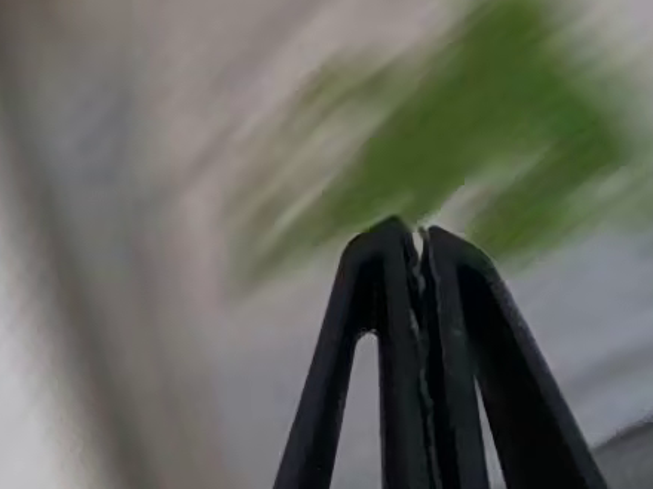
The distance between the lens and the spot at pixel <245, 40> is 39.8 cm.
The image puts the spot at pixel <235, 375> at a depth of 36.7 cm.
Judging by eye, the spot at pixel <27, 120> is 35.9 cm from the camera.
The spot at pixel <178, 86> sits 38.6 cm from the camera.
The camera is separated from the spot at pixel <187, 471> by 34.6 cm.
